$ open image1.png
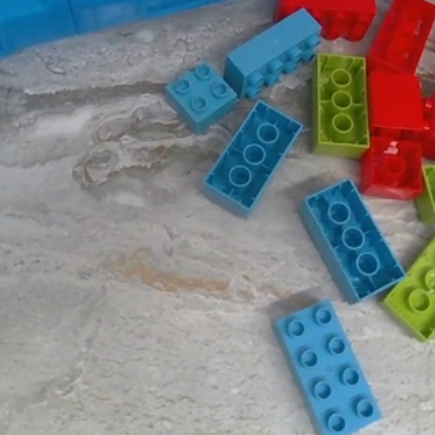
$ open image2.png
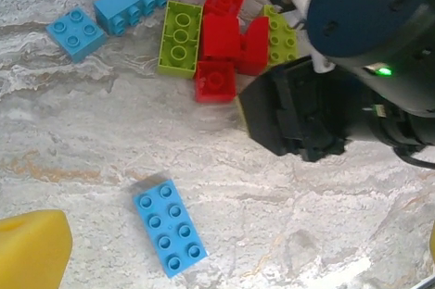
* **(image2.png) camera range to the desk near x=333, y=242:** 31.9 cm
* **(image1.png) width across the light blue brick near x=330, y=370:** 3.3 cm
